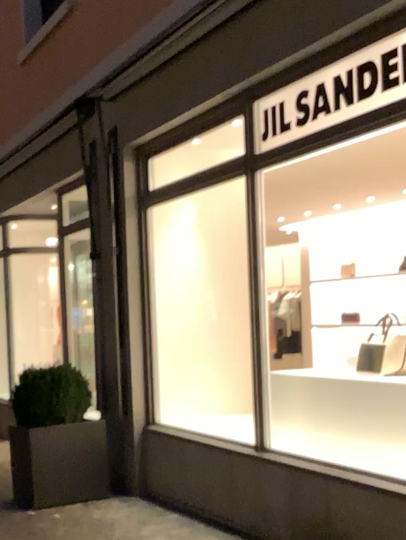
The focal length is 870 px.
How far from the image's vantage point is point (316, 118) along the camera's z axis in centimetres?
465

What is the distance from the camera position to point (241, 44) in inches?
196

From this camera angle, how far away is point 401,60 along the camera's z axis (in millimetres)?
3977

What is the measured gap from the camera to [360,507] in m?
4.18
